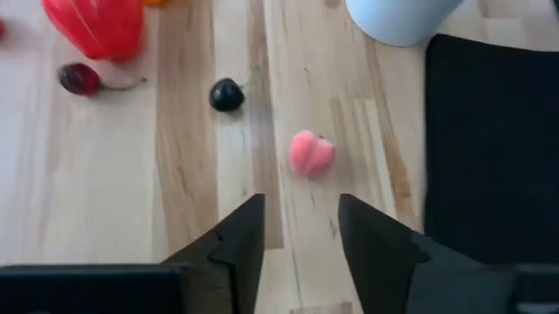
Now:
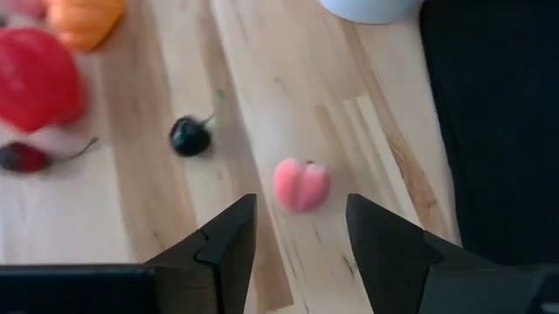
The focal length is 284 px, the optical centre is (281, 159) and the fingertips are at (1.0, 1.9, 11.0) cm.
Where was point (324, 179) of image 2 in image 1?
[331, 152]
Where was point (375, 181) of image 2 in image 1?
[366, 169]
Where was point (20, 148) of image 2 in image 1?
[82, 70]
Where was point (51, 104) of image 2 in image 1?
[116, 39]
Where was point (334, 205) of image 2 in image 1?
[332, 178]
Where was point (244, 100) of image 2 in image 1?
[274, 79]
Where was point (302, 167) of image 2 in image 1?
[315, 140]
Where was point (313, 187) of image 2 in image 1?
[320, 157]
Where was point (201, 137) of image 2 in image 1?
[237, 98]
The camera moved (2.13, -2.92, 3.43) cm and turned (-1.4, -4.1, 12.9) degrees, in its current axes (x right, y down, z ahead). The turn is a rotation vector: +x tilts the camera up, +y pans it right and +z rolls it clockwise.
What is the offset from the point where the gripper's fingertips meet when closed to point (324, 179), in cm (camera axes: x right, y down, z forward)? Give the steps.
Match in image 1: (331, 152)
Lens distortion: small
Corrected for the turn = (331, 152) rotated by (1.4, 4.1, -12.9) degrees = (348, 131)
Disparity in y = 131 - 179 = -48 px
Pixels from centre = 131 - 159 = -28 px
Depth = (focal length * move down - pixels from centre * move ahead) / disparity = (284 * (-2.92) - (-28) * 3.43) / (-48) = (-829.28 - (-96.04)) / (-48) = -733.24 / (-48) = 15.3 cm
Right of the camera = (x - centre x) * depth / focal length = (324 - 281) * 15.3 / 284 = 2.3 cm
Down from the camera = (y - centre y) * depth / focal length = (179 - 159) * 15.3 / 284 = 1.1 cm
Offset = (right, down, depth) - fingertips = (2.3, 1.1, 15.3) - (1.0, 1.9, 11.0) = (1.3, -0.8, 4.3) cm
Would the fingertips close on that exact spot? no
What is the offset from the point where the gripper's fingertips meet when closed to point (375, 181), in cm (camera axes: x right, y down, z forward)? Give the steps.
Match in image 1: (366, 169)
Lens distortion: small
Corrected for the turn = (366, 169) rotated by (1.4, 4.1, -12.9) degrees = (388, 140)
Disparity in y = 140 - 181 = -41 px
Pixels from centre = 140 - 159 = -19 px
Depth = (focal length * move down - pixels from centre * move ahead) / disparity = (284 * (-2.92) - (-19) * 3.43) / (-41) = (-829.28 - (-65.17)) / (-41) = -764.11 / (-41) = 18.6 cm
Right of the camera = (x - centre x) * depth / focal length = (375 - 281) * 18.6 / 284 = 6.2 cm
Down from the camera = (y - centre y) * depth / focal length = (181 - 159) * 18.6 / 284 = 1.4 cm
Offset = (right, down, depth) - fingertips = (6.2, 1.4, 18.6) - (1.0, 1.9, 11.0) = (5.2, -0.5, 7.6) cm
Would the fingertips close on that exact spot? no
